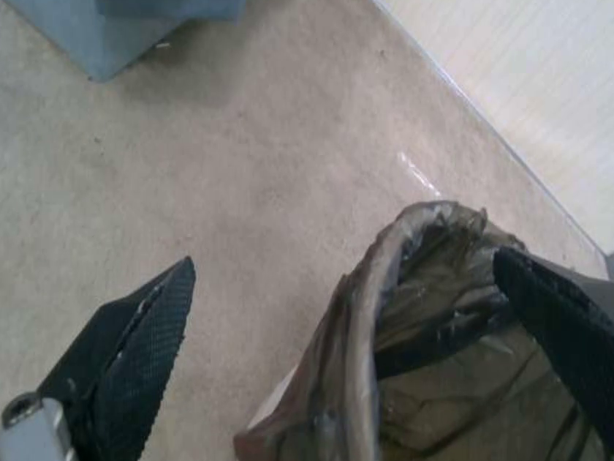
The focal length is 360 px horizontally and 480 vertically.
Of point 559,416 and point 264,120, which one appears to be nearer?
point 559,416

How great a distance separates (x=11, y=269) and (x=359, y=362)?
0.349 metres

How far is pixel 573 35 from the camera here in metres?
0.947

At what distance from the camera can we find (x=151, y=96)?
519 millimetres

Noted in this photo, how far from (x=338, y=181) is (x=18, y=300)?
470 mm

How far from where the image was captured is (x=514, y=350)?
314 mm

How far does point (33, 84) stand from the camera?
426 millimetres

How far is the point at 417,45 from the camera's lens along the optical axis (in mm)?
1085

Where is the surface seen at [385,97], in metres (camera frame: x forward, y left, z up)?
(0.863, -0.188, 0.237)

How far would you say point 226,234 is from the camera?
48.8 cm

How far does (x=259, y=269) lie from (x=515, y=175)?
38.20 inches

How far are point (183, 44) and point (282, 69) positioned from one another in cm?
18.8

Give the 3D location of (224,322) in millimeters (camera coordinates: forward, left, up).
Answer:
(436, 101, -84)

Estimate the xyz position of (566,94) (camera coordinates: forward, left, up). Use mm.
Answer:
(1023, -749, 296)

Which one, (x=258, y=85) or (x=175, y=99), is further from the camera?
(x=258, y=85)

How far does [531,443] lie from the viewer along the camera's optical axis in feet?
1.005

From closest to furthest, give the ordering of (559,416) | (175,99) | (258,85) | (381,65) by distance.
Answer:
(559,416) < (175,99) < (258,85) < (381,65)

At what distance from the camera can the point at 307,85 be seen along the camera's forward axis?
721 mm

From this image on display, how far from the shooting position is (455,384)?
0.355 m

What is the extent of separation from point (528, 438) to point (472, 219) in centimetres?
16.8

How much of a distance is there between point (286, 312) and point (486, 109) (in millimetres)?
938

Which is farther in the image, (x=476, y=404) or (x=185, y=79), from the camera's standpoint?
(x=185, y=79)

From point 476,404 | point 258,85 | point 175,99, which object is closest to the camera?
point 476,404
